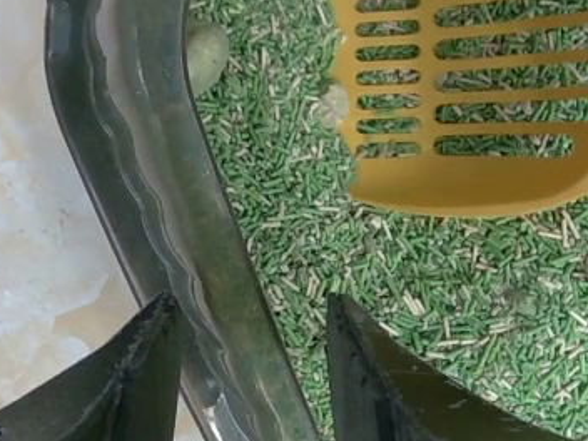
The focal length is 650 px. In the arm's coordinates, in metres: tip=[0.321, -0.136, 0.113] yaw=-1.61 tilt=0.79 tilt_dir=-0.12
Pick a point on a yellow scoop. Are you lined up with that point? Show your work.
Yellow scoop: at (451, 60)
Spot straight below the gripper: (250, 300)
Gap right in the image ≈ 0.074 m
Gap up in the image ≈ 0.070 m
Image right, in the arm's axes = (cos(yaw), sin(yaw)) = (cos(-1.61), sin(-1.61)) = (-0.039, -0.999)
Image up, in the arm's axes = (-sin(yaw), cos(yaw)) = (0.999, -0.039)
Move = gap right × image right + gap up × image up = 0.074 × (-0.039, -0.999) + 0.070 × (0.999, -0.039) = (0.067, -0.077) m
Goal = tip + move = (0.321, -0.136) + (0.067, -0.077) = (0.388, -0.213) m
Distance to move = √(0.067² + (-0.077)²) = 0.102 m
Lined up (within 0.02 m)? 0.102 ≥ 0.02, so no
